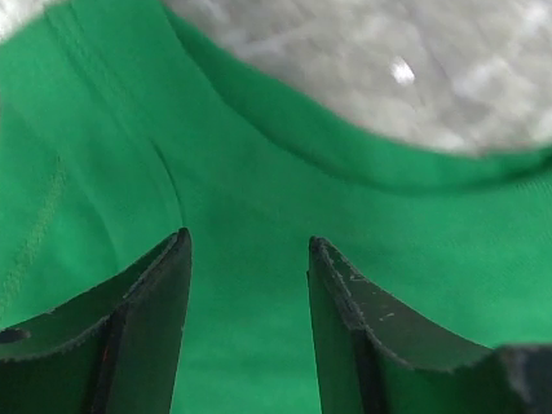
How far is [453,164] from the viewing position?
0.187m

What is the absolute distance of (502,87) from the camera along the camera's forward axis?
6.98 inches

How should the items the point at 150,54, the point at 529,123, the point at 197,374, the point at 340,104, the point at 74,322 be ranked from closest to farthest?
the point at 74,322, the point at 150,54, the point at 340,104, the point at 529,123, the point at 197,374

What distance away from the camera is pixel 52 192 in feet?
0.515

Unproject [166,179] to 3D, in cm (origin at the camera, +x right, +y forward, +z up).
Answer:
(-3.5, 16.3, 0.9)

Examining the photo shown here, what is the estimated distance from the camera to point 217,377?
0.210m

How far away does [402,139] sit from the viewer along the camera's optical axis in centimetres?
17.8

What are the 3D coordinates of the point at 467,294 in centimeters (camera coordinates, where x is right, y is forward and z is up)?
(7.9, 21.1, -3.6)

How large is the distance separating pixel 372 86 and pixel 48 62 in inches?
3.93

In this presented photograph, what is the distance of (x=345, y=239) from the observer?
0.190 metres

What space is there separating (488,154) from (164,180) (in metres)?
0.119

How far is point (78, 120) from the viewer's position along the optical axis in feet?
0.484

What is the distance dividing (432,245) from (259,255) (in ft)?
0.221

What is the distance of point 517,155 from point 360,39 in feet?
0.265

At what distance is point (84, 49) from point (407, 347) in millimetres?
116

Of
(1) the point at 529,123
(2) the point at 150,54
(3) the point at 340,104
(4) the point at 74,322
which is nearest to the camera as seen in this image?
(4) the point at 74,322

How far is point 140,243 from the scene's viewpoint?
0.172 meters

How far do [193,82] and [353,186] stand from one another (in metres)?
0.068

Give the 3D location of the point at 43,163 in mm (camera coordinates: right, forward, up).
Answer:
(-71, 153, 13)

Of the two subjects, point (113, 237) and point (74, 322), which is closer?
point (74, 322)

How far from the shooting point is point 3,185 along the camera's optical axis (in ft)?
0.505

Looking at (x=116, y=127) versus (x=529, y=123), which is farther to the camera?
(x=529, y=123)

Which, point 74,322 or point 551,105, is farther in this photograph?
point 551,105
